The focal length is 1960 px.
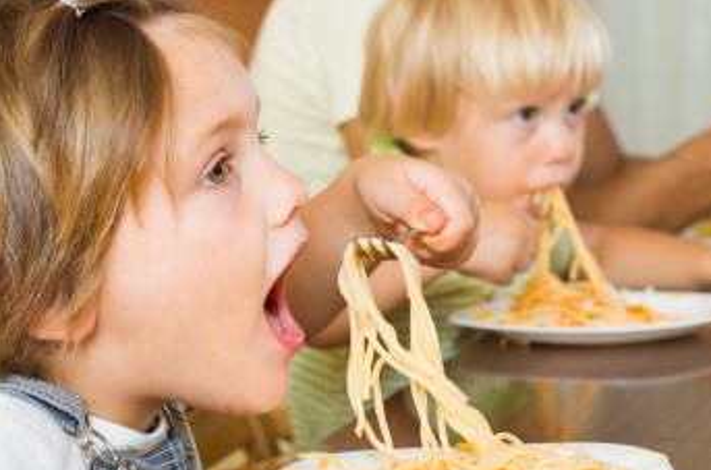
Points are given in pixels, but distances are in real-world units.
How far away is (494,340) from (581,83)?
0.40 m

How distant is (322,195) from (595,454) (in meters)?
0.48

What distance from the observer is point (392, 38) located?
2.22 meters

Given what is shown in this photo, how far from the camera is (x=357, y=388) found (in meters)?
1.23

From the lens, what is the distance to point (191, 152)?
1.21 meters

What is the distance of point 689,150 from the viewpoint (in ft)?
8.82

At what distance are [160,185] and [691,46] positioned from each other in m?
4.76

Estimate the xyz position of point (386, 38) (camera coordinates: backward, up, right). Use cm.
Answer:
(-223, 22, 3)

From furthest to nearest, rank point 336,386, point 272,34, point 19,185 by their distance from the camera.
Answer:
point 272,34
point 336,386
point 19,185

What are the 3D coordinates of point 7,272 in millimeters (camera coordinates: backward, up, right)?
(-1178, -21, -203)

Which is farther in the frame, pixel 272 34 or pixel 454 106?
pixel 272 34

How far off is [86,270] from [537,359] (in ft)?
2.16

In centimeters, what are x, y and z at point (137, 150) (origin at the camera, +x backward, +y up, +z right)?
(-118, 5, -13)

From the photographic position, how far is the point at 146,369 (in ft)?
4.10

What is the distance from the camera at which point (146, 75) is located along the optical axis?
1.20 metres

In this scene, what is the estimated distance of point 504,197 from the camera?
6.98ft

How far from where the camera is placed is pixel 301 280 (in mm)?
1684

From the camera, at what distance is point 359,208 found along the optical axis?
158 centimetres

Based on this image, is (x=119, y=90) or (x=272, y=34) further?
(x=272, y=34)

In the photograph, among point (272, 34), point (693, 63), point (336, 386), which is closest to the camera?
point (336, 386)

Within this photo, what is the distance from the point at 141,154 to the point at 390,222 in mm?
369

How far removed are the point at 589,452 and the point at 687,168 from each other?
1.54m
